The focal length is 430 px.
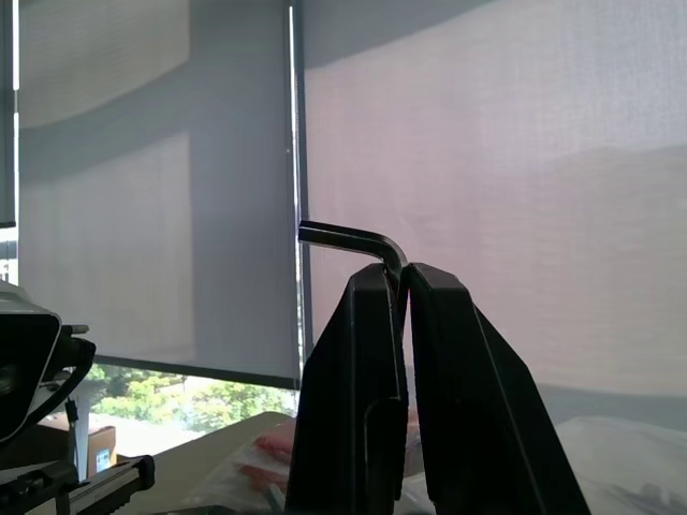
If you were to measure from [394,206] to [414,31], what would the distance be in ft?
1.042

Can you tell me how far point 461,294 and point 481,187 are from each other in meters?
0.689

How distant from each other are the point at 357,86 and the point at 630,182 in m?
0.493

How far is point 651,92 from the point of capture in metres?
0.596

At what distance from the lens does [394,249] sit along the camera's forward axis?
0.335ft

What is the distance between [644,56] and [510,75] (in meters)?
0.181

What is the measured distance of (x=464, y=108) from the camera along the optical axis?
2.378ft

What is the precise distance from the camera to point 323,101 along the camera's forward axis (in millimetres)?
846

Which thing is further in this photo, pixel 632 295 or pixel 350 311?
pixel 632 295

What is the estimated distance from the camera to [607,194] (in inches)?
24.66

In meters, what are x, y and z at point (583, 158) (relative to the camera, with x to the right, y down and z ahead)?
(0.376, -0.151, 0.639)

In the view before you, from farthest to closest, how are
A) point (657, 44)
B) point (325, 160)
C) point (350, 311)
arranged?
point (325, 160) → point (657, 44) → point (350, 311)

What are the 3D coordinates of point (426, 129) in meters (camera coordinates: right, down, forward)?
(0.160, -0.229, 0.756)

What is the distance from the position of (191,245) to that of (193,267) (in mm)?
55

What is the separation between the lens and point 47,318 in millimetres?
166

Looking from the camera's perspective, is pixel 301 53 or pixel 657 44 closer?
pixel 657 44

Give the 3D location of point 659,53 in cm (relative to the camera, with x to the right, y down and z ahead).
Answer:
(45.4, -28.8, 58.8)

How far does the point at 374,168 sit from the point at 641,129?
0.422m

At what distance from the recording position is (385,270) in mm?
97

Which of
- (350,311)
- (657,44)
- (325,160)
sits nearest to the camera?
(350,311)

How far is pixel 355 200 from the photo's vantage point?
2.696 feet

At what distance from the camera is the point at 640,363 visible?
0.629m

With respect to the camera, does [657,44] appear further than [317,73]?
No
